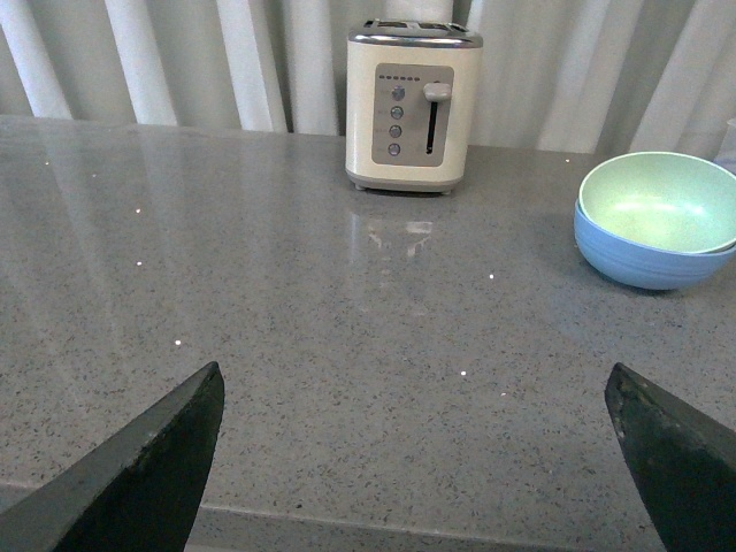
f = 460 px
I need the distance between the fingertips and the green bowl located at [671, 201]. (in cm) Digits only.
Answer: 45
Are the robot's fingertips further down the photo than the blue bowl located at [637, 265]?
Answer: yes
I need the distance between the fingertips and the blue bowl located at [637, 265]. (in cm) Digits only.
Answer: 36
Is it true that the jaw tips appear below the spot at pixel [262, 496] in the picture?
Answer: no
